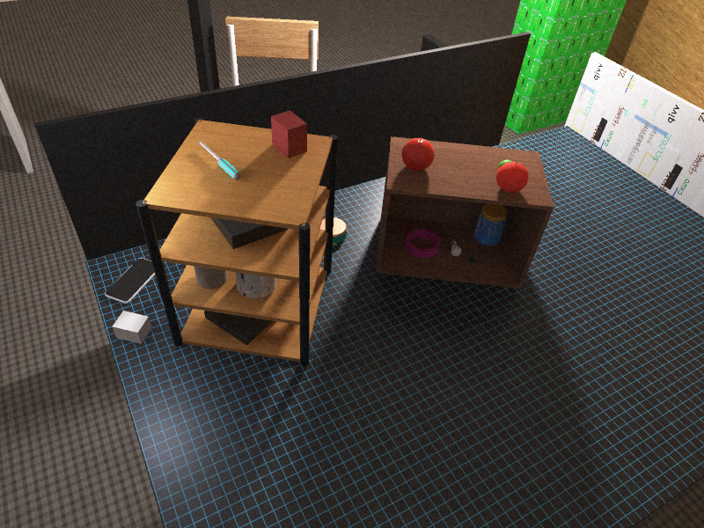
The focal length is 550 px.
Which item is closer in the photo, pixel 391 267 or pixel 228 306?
pixel 228 306

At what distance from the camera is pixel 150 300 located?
4.559 ft

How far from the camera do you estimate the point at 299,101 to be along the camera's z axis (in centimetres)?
187.3

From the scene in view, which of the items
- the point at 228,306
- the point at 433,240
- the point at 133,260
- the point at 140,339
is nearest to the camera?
the point at 228,306

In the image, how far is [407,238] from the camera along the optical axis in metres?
1.564

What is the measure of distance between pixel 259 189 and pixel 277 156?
12.0 cm

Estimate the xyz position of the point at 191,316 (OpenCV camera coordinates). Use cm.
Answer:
(-39.5, 12.9, 134.7)

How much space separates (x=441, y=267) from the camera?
1522 mm

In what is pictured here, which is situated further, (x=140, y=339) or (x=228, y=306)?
(x=140, y=339)

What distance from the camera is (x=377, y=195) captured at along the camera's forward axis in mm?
1758

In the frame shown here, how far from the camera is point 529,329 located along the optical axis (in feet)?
4.583

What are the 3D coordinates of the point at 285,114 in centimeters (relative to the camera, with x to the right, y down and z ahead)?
(-13.8, -30.9, 113.3)

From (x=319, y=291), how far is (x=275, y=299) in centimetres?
22.6

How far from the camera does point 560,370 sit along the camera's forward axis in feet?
4.301

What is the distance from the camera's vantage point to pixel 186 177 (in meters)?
1.071

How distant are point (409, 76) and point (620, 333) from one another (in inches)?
46.53

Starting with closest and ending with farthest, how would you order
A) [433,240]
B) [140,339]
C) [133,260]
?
[140,339], [133,260], [433,240]

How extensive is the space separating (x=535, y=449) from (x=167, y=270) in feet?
3.306

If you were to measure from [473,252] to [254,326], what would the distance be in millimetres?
669

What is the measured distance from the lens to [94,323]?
7.412 feet

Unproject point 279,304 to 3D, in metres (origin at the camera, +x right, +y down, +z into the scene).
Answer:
(-0.161, 0.089, 1.213)

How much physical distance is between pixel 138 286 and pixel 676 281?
148.0 centimetres
